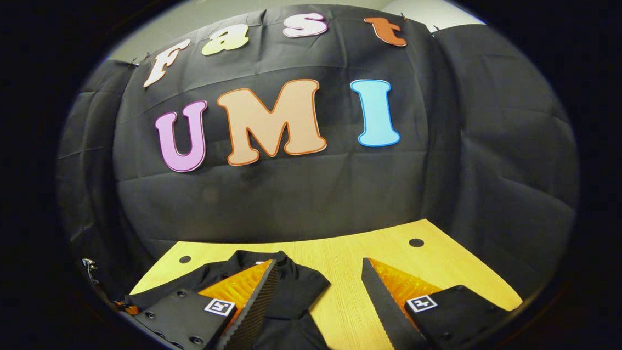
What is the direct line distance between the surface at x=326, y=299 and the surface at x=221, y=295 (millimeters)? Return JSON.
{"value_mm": 337}
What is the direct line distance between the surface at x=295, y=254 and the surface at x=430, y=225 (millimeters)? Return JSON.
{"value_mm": 515}
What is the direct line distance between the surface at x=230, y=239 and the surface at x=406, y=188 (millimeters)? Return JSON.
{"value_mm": 725}
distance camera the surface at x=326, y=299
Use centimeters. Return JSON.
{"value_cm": 31}
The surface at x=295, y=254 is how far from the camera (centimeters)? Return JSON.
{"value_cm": 51}
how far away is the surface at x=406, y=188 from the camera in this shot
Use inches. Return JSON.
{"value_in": 24}
